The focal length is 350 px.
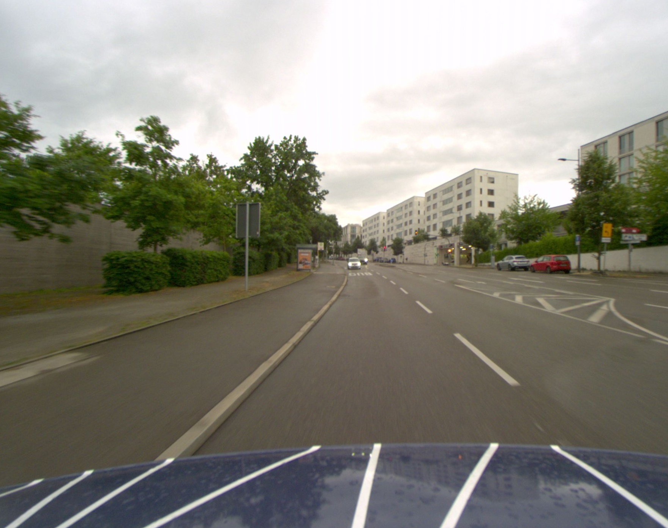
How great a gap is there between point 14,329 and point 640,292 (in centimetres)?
2067

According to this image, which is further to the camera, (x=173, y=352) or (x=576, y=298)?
(x=576, y=298)

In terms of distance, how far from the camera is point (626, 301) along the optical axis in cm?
1128

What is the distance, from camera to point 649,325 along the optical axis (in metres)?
7.23

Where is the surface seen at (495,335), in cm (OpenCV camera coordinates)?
(363, 160, 728)

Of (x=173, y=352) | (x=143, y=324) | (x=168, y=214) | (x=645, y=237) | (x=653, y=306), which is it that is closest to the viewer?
(x=173, y=352)

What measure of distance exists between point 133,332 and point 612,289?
18.5 meters

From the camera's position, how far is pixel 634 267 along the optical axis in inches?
987

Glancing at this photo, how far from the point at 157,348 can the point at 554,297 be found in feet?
44.6

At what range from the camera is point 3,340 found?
7512 millimetres

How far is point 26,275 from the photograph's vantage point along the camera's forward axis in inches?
577

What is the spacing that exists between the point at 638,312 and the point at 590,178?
18133 millimetres

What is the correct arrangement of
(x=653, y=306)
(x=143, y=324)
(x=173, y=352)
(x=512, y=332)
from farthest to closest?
(x=653, y=306)
(x=143, y=324)
(x=512, y=332)
(x=173, y=352)

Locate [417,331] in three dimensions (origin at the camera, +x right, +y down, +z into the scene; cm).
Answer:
(211, 167, 825)

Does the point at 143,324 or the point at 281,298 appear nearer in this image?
the point at 143,324

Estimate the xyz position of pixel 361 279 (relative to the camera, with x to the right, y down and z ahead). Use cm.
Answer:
(246, 131, 2785)

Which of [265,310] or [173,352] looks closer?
[173,352]

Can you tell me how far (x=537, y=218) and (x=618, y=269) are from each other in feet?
59.9

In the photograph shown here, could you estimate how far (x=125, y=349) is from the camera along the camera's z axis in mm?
6811

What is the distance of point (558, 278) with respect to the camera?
22.5 metres

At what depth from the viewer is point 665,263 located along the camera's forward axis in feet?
73.1

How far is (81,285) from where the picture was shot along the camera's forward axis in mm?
16915

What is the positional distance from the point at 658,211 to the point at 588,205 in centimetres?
521
